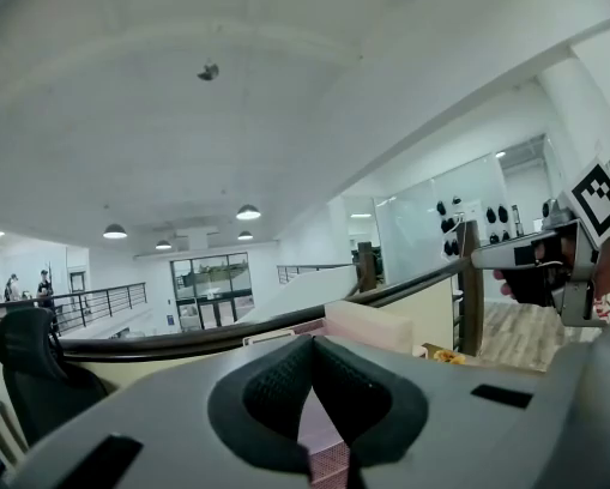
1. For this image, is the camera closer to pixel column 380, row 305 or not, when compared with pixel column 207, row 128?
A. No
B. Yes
B
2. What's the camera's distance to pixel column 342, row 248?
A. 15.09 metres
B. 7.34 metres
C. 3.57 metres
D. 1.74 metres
C
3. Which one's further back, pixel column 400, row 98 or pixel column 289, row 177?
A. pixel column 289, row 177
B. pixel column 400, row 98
A
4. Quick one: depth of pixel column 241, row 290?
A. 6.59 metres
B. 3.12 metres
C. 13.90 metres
A
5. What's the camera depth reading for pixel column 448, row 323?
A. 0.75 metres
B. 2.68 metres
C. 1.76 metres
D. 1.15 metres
A
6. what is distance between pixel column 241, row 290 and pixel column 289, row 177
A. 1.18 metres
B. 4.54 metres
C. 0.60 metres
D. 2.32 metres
B
